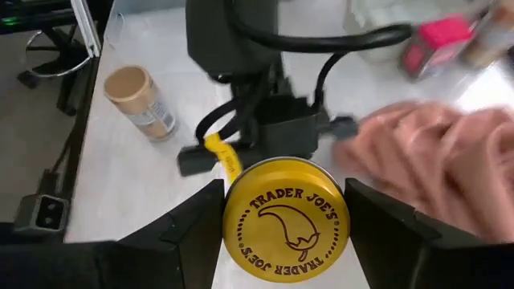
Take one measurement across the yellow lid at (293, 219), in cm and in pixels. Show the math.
Real size ≈ 4.5 cm
Edge pixels: (223, 219), (348, 219)
Apparent size = 348 − 223 = 125 px
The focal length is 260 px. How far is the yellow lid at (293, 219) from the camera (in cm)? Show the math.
Distance = focal length × real size / apparent size = 260 × 4.5 / 125 = 9.4 cm
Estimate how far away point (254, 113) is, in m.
0.202
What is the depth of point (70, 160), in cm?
41.1
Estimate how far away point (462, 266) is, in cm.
4.9
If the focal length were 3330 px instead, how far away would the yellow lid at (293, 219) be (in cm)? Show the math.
Distance = focal length × real size / apparent size = 3330 × 4.5 / 125 = 119.9 cm
